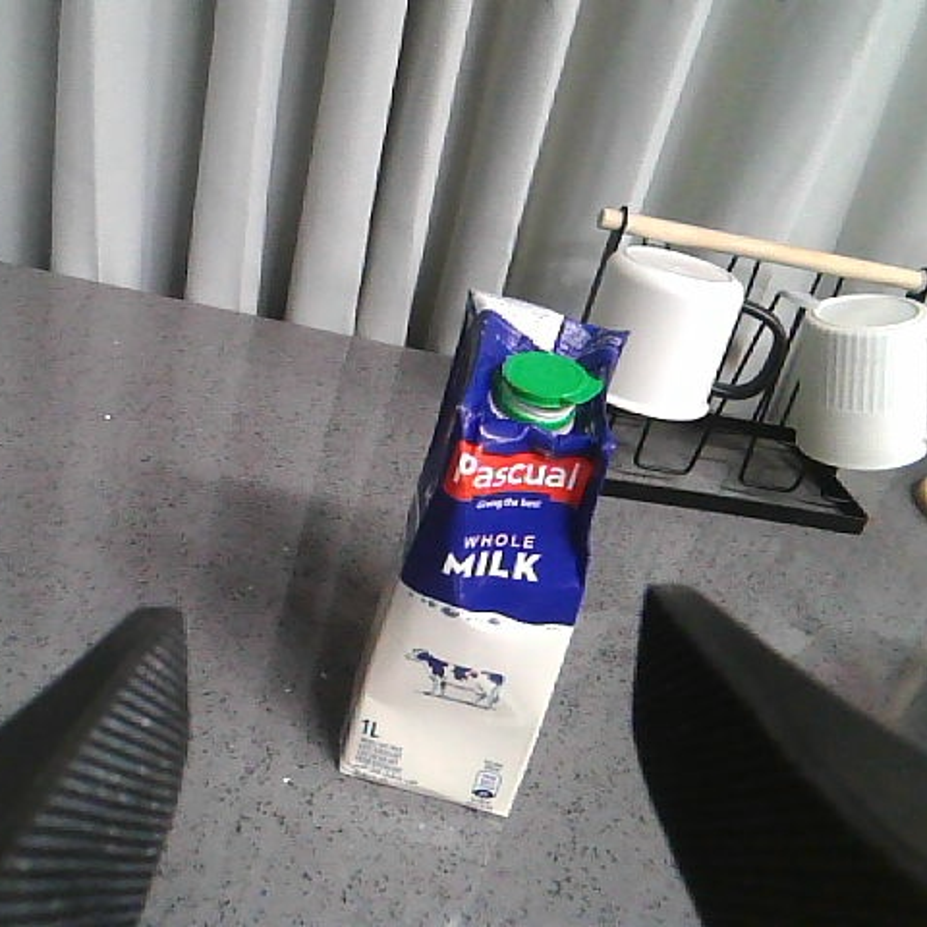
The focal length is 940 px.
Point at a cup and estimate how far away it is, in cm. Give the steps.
Pixel: (676, 300)
Edge pixels: (591, 311), (776, 372)
Apparent span = sqrt((776 - 591)^2 + (372 - 311)^2) = 195 px
Physical span ≈ 12.8 cm
Distance from the camera = focal length * physical span / apparent span = 940 * 12.8 / 195 = 61.7 cm
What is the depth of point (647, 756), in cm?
11.0
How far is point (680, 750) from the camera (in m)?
0.100
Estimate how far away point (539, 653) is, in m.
0.354
